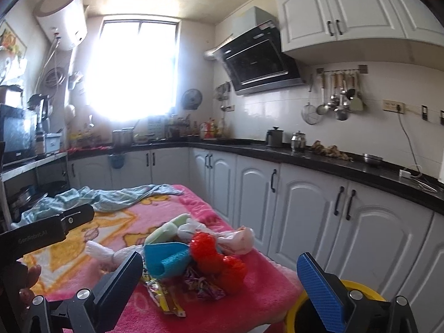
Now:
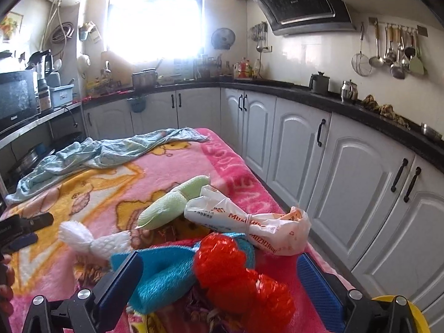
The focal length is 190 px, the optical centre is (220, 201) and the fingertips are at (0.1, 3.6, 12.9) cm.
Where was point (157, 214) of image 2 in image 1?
[161, 234]
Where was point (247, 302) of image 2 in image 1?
[219, 265]
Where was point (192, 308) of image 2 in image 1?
[189, 279]
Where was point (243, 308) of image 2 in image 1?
[217, 270]
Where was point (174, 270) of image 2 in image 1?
[178, 253]
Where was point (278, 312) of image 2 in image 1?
[236, 269]
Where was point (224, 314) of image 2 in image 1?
[208, 280]
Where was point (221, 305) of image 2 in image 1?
[206, 269]
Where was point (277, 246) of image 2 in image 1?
[235, 248]
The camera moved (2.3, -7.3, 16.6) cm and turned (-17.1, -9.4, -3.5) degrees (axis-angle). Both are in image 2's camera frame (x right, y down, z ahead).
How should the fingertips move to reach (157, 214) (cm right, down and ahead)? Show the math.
In image 1: (161, 234)
Lens distortion: small
Corrected for the turn = (161, 234) rotated by (17.1, 9.4, 3.5) degrees = (194, 174)
Parallax in y = 174 - 214 = -40 px
Pixels from centre = 174 - 201 = -27 px
Depth = (focal length * move down - pixels from centre * move ahead) / parallax = (190 * (-7.3) - (-27) * 16.6) / (-40) = (-1387 - (-448.2)) / (-40) = -938.8 / (-40) = 23.5 cm
Right of the camera ≈ -8.1 cm
Down from the camera ≈ 1.7 cm
From the fingertips = (right, down, depth) - fingertips = (-8.1, 1.7, 23.5) - (0.1, 3.6, 12.9) = (-8.2, -1.9, 10.6) cm
Between the fingers? no
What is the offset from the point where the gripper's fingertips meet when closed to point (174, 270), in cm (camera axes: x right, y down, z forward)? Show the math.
In image 1: (178, 253)
Lens distortion: small
Corrected for the turn = (178, 253) rotated by (17.1, 9.4, 3.5) degrees = (210, 193)
Parallax in y = 193 - 270 = -77 px
Pixels from centre = 193 - 201 = -8 px
Depth = (focal length * move down - pixels from centre * move ahead) / parallax = (190 * (-7.3) - (-8) * 16.6) / (-77) = (-1387 - (-132.8)) / (-77) = -1254.2 / (-77) = 16.3 cm
Right of the camera ≈ -4.3 cm
Down from the camera ≈ 6.4 cm
From the fingertips = (right, down, depth) - fingertips = (-4.3, 6.4, 16.3) - (0.1, 3.6, 12.9) = (-4.4, 2.8, 3.4) cm
Between the fingers? no
